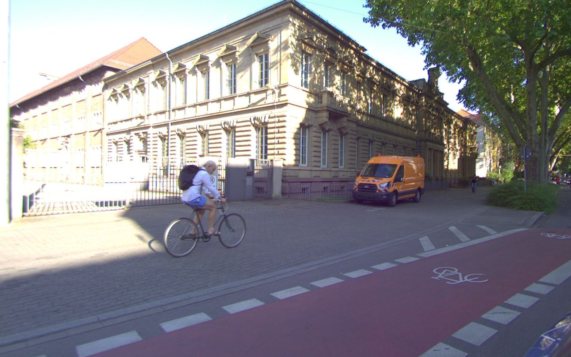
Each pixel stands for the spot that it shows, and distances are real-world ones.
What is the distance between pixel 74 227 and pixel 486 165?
75.8m

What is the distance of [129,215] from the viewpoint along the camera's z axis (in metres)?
10.1

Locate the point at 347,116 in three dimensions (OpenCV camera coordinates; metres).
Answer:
(4.21, -4.04, 21.96)

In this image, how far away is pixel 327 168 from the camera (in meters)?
20.7

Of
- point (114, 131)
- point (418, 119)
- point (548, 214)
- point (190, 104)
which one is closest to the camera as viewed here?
point (548, 214)

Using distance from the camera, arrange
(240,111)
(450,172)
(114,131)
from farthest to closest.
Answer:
(450,172), (114,131), (240,111)

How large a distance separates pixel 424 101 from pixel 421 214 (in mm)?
25341

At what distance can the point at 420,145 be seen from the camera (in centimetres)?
3442

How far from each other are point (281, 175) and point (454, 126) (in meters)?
38.7

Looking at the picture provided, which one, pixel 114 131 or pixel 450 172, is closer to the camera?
pixel 114 131

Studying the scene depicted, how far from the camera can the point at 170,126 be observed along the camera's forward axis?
25154 millimetres

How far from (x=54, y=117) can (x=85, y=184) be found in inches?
1615

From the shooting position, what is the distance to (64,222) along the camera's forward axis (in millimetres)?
8686

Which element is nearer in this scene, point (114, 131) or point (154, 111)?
point (154, 111)

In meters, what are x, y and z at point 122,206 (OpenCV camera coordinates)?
(-5.74, 0.95, 11.56)

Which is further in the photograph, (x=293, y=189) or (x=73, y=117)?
(x=73, y=117)

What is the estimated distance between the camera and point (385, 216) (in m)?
11.9

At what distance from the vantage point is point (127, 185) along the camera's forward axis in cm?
1168

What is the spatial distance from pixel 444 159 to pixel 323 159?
81.7 feet

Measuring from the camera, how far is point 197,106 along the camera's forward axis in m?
22.9

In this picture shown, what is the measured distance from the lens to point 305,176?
62.4ft

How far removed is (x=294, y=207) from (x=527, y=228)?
7832 mm

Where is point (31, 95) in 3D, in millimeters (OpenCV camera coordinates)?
(-37767, -11835, 48842)
